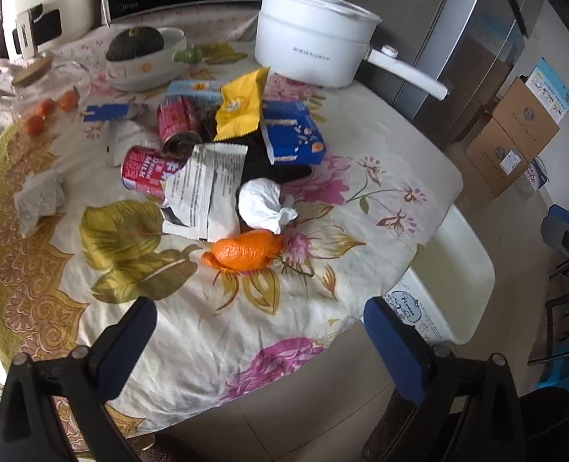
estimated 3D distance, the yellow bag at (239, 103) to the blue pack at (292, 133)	8.6 centimetres.
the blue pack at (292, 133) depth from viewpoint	24.3 centimetres.
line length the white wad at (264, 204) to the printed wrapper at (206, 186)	5.4 centimetres.
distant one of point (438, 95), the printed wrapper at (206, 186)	Point (438, 95).
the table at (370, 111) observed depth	41.7 centimetres.
